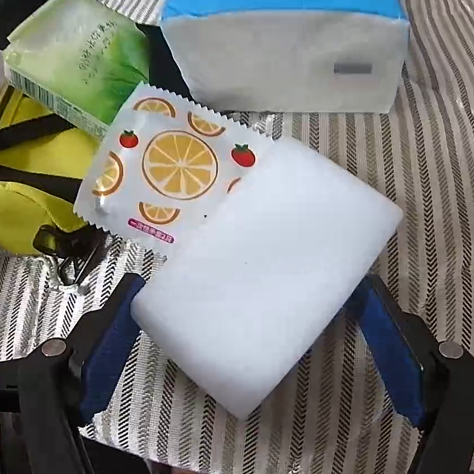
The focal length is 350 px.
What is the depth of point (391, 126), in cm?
14.6
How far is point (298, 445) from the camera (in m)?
0.096
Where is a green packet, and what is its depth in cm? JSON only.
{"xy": [77, 55], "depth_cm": 12.4}
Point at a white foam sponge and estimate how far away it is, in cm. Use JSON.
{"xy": [238, 304], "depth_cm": 8.9}
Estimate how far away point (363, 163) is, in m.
0.140
